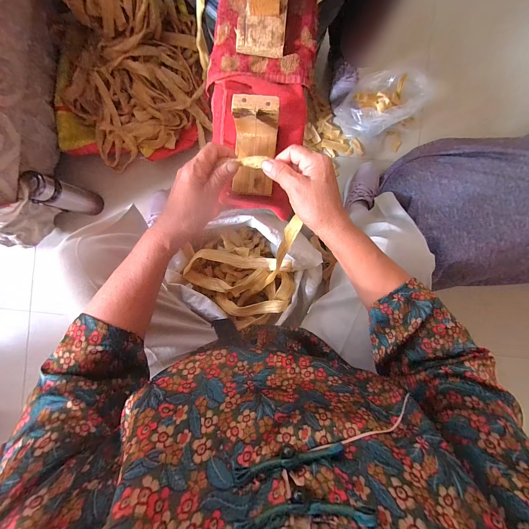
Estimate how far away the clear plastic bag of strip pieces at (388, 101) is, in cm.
75.4
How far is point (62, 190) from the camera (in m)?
0.646
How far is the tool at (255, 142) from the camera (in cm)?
35.1
